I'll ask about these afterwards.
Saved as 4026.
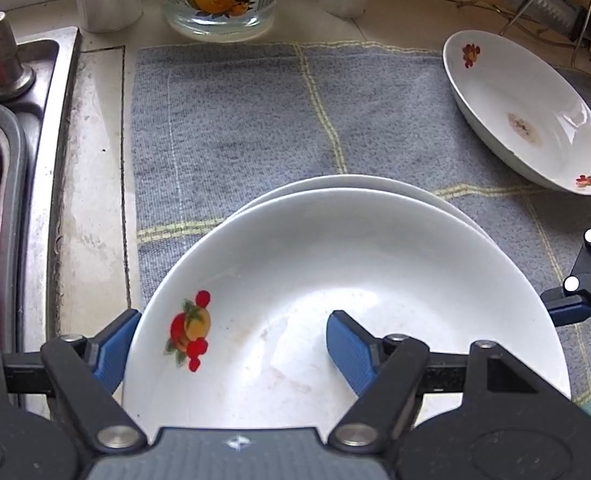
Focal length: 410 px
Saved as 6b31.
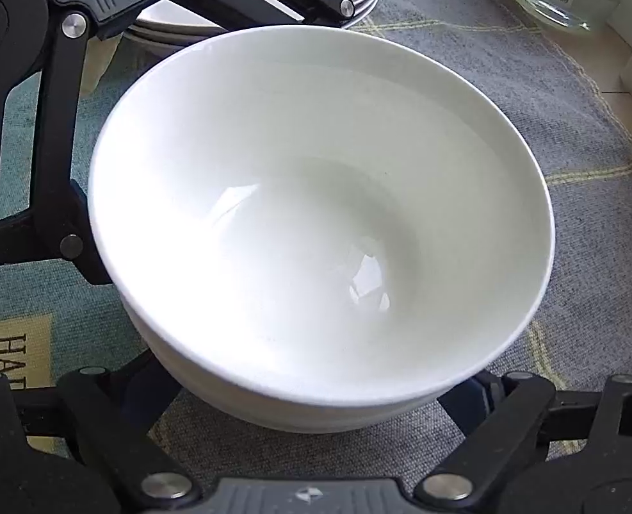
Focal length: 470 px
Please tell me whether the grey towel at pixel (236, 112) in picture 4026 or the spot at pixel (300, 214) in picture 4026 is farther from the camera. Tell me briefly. The grey towel at pixel (236, 112) in picture 4026, by depth.
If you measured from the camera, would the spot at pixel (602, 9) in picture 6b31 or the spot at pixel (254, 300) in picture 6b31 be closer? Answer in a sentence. Pretty sure it's the spot at pixel (254, 300) in picture 6b31.
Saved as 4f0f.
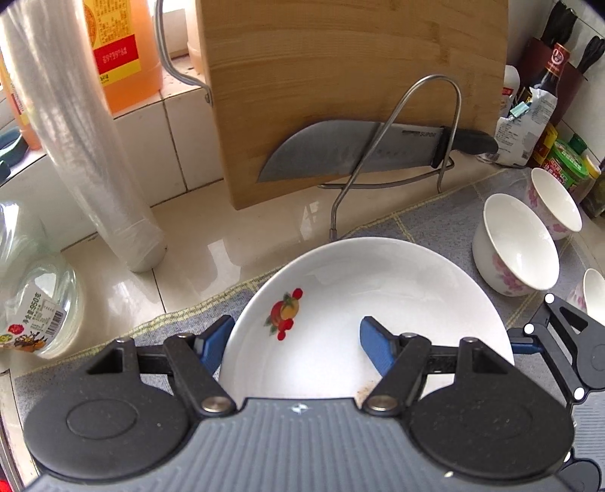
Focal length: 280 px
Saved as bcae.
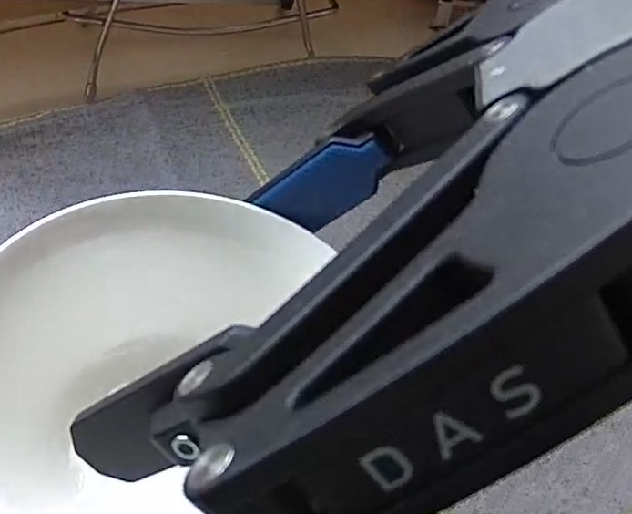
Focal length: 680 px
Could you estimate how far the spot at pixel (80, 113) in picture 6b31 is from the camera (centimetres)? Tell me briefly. 22.6 cm.
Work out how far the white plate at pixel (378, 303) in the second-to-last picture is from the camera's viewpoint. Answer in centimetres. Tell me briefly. Depth: 16.3 cm.
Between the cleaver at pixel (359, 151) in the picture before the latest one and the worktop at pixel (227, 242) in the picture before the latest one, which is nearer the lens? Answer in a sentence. The cleaver is the nearer one.
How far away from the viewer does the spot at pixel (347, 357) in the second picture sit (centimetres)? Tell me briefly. Maybe 12.1 cm.
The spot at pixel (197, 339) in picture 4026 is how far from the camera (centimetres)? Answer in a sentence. Its depth is about 14.3 cm.
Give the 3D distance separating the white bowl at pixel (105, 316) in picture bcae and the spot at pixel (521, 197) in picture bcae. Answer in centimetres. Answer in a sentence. It comes to 12.9 cm.
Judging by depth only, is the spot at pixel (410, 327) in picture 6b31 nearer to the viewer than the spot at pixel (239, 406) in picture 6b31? No.
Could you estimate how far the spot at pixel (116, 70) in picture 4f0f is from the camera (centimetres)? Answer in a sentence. I'd say 13.7 cm.
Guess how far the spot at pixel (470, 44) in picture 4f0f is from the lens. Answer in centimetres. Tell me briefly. Around 18.1 cm.
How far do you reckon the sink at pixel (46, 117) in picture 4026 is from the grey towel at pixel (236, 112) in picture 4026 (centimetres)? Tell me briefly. ~12.3 cm
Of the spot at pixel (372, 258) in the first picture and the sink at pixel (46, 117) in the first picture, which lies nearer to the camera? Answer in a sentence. I'd say the spot at pixel (372, 258) in the first picture.
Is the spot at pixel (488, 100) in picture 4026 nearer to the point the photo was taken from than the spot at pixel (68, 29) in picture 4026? No.
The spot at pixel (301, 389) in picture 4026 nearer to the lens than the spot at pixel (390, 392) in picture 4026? No.
